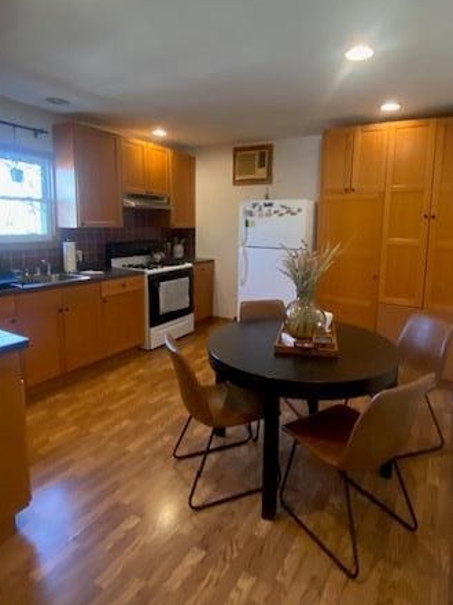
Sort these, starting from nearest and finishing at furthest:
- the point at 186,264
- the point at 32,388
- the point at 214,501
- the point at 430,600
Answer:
the point at 430,600 → the point at 214,501 → the point at 32,388 → the point at 186,264

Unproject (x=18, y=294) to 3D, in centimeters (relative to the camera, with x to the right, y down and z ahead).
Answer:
(-153, -8, 285)

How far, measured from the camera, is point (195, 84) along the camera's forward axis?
2636 millimetres

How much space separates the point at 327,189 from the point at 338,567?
9.80 feet

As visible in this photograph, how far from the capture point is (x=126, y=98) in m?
2.99

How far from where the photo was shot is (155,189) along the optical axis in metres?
4.30

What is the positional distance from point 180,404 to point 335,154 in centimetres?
269

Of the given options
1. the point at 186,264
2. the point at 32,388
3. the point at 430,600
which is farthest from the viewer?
the point at 186,264

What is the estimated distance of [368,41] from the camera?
185cm

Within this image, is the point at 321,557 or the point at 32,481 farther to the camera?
the point at 32,481

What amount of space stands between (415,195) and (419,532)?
254 cm

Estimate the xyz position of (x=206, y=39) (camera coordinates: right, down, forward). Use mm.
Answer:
(-107, -1490, 1949)

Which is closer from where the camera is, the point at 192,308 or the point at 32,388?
the point at 32,388

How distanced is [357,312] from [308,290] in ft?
6.04

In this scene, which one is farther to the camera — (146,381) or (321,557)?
(146,381)

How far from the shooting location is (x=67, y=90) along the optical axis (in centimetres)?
283

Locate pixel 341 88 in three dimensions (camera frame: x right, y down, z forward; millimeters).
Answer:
(874, -1624, 2570)

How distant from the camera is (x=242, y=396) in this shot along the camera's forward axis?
2.07 meters

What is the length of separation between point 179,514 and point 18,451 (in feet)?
2.61

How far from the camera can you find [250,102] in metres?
3.00

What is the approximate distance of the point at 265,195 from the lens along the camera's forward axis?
4.50 m

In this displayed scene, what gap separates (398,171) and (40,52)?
2.87 meters

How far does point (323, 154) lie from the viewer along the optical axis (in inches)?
138
